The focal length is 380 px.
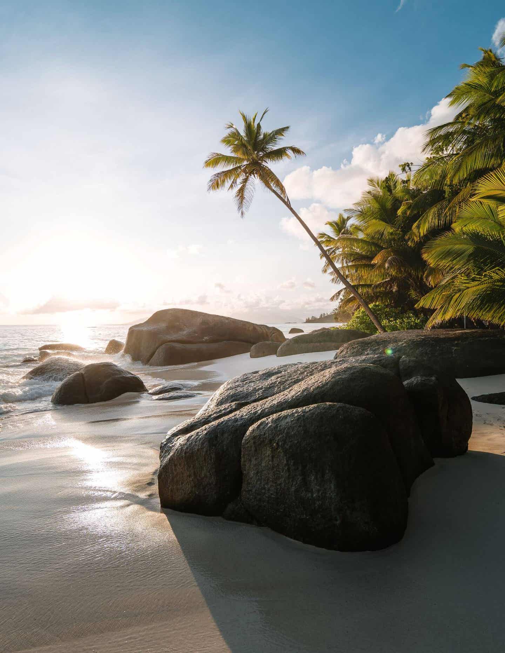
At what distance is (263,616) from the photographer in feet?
5.02

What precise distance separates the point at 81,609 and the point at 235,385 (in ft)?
6.80

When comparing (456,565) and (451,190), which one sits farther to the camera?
(451,190)

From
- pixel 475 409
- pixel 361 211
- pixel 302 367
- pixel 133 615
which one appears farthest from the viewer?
pixel 361 211

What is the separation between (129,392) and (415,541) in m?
7.09

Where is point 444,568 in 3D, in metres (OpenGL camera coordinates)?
(0.87, -1.10, -1.75)

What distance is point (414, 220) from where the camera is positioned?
18703 millimetres

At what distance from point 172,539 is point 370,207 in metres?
20.8

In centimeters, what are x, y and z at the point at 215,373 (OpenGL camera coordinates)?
(-115, -146, -1185)

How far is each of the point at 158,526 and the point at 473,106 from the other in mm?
14414

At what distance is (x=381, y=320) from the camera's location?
1762 cm

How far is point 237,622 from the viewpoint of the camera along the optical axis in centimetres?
150

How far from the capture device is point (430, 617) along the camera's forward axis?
4.84 ft

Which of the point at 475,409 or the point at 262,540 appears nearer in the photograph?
the point at 262,540

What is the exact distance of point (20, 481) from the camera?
3088 mm

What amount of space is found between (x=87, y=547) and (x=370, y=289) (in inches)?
830

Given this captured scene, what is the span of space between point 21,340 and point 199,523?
32.4m

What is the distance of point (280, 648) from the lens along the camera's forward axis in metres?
1.37

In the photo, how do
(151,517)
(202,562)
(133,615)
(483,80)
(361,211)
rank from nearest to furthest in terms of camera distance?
(133,615), (202,562), (151,517), (483,80), (361,211)

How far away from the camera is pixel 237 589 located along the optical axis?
67.0 inches

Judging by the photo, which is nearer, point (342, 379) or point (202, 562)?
point (202, 562)

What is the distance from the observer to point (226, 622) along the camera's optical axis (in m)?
1.50

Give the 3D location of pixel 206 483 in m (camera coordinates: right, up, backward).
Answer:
(-0.28, -0.97, -2.38)
